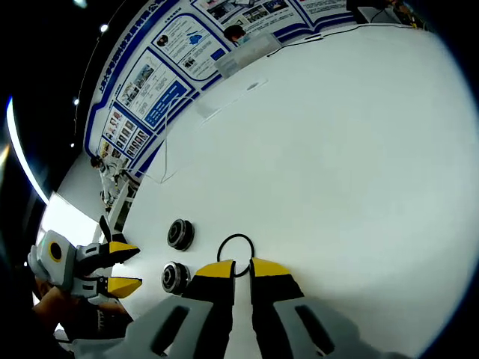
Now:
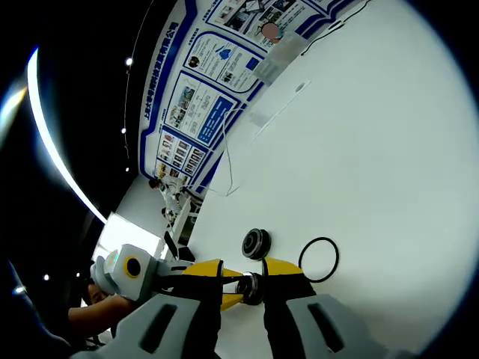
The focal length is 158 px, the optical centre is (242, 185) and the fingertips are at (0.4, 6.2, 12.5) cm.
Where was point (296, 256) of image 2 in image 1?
[215, 249]
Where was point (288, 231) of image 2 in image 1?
[210, 224]
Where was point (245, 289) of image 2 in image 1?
[169, 279]
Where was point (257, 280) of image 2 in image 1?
[180, 271]
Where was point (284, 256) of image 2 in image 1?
[205, 249]
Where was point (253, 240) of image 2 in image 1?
[177, 230]
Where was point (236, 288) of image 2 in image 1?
[162, 277]
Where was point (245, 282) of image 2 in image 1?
[169, 272]
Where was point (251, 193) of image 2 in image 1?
[181, 183]
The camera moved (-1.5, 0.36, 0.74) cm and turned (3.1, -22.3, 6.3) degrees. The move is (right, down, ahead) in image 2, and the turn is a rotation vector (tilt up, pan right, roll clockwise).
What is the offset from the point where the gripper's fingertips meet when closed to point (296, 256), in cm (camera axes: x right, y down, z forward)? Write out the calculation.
In image 1: (215, 249)
Lens distortion: too large to triangulate
Depth ~ 14.6 cm
Right of the camera ~ 5.6 cm
Down from the camera ~ 7.4 cm
From the fingertips = (right, down, depth) - fingertips = (5.6, 7.4, 14.6) - (0.4, 6.2, 12.5) = (5.2, 1.2, 2.1) cm
If I closed now, would that point be between the fingertips? no
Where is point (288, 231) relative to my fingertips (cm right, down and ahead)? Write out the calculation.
In image 1: (210, 224)
Lens distortion: too large to triangulate
Depth ~ 17.6 cm
Right of the camera ~ 5.4 cm
Down from the camera ~ 5.5 cm
From the fingertips = (right, down, depth) - fingertips = (5.4, 5.5, 17.6) - (0.4, 6.2, 12.5) = (5.0, -0.7, 5.1) cm
If I closed now, would that point be between the fingertips? no
